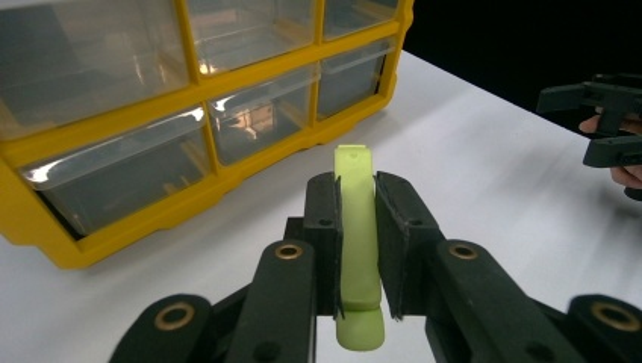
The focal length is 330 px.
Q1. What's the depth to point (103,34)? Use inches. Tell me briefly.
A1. Its depth is about 7 in.

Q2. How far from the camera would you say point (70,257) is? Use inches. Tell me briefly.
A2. 9 in or so.

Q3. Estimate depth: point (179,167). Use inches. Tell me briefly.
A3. It's 11 in away.

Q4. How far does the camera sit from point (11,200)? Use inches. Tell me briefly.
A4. I'd estimate 7 in.

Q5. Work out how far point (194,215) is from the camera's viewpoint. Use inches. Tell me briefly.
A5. 12 in or so.

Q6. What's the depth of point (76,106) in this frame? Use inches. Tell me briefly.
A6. I'd estimate 8 in.

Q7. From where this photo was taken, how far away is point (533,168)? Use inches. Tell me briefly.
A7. Somewhere near 16 in.

